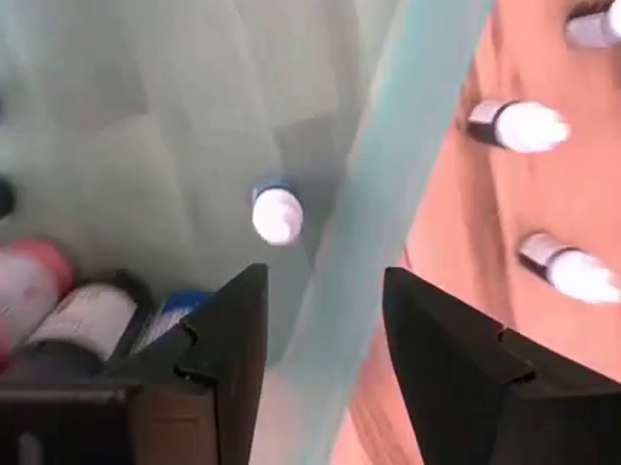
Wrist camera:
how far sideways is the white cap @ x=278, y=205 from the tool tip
left 1.5 cm
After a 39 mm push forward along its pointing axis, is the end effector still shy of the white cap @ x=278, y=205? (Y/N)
Y
